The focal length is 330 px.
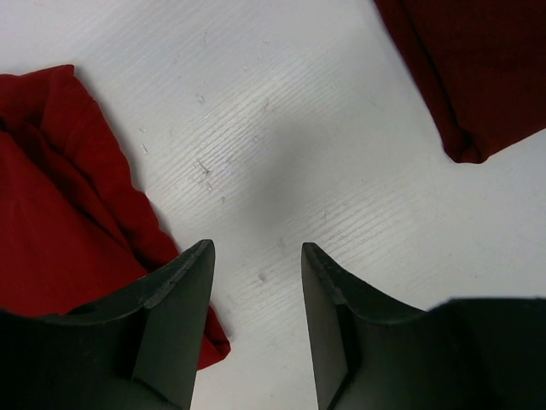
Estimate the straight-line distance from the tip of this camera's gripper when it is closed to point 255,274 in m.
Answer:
0.10

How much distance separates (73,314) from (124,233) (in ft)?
0.51

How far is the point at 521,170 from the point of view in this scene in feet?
0.73

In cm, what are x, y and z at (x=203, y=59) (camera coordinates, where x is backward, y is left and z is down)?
(-21.3, 4.2, -9.7)

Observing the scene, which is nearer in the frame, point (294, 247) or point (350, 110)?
point (350, 110)

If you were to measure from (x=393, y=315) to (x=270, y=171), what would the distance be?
16.9cm

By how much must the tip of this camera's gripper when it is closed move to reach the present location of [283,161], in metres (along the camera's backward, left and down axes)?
(-0.077, -0.015, -0.050)

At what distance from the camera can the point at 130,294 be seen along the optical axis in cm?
8.6

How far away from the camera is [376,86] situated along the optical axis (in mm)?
214

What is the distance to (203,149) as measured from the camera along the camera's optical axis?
0.23 m

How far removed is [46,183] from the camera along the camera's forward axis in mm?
189

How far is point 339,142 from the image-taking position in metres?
0.22

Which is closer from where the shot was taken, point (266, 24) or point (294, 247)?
point (266, 24)

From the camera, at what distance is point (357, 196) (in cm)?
23.0

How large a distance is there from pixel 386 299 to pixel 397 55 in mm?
183

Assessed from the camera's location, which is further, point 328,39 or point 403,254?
point 403,254

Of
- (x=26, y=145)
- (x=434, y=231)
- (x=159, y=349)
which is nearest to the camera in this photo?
(x=159, y=349)

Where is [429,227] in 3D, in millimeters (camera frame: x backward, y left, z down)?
(-233, -112, 12)

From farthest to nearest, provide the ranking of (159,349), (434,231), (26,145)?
1. (434,231)
2. (26,145)
3. (159,349)

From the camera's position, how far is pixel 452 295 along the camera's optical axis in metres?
0.24

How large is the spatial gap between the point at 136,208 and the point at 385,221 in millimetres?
170

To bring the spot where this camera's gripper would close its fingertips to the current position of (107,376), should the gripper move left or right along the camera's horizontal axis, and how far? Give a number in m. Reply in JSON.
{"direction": "left", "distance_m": 0.023}

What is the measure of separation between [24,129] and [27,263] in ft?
0.27

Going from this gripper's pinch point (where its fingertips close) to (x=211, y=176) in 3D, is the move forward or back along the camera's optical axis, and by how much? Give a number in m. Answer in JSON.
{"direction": "forward", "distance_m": 0.080}

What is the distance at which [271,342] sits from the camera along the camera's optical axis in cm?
25.6

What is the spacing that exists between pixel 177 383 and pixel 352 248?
169 millimetres

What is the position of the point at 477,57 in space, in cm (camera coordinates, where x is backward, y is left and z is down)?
(-20.3, -12.8, -9.4)
